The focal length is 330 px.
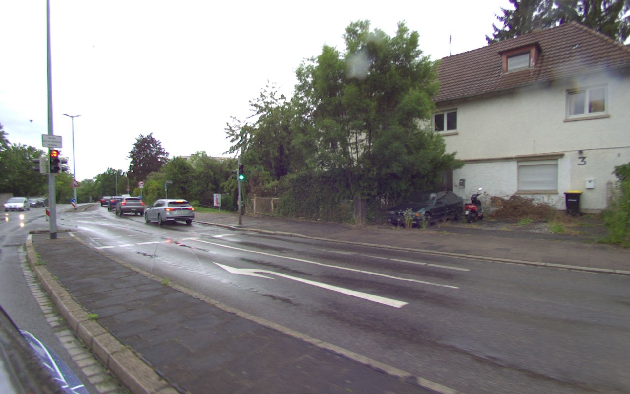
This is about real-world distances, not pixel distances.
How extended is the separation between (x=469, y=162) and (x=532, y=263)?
10.2 m

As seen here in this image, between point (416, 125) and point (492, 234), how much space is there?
493 centimetres

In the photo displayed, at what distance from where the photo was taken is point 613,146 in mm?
12981

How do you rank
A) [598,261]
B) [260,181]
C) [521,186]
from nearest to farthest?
[598,261], [521,186], [260,181]

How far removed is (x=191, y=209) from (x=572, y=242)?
16540mm

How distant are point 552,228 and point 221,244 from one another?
11253 mm

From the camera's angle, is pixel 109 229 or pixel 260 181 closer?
pixel 109 229

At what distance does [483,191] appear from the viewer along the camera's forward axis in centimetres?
1623

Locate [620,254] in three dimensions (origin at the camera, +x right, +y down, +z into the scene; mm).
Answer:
(7266, 1339, 7658)

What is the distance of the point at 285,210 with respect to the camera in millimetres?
18917

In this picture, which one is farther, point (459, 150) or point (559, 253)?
point (459, 150)

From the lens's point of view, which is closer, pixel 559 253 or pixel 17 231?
pixel 559 253

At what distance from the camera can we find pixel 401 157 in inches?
532

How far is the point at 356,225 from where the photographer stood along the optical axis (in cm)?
1455

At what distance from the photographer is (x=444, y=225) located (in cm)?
1355

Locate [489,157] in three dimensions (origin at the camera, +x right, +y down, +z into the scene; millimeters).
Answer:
(8760, -1832, 16017)

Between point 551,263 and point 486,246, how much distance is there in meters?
2.01

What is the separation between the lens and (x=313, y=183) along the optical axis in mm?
16833

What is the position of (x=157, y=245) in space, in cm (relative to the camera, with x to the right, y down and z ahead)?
(-527, 166, 1131)

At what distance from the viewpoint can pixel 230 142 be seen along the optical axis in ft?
92.0

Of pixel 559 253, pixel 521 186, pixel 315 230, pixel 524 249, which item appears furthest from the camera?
pixel 521 186

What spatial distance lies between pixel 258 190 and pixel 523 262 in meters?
17.8

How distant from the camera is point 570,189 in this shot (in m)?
13.9
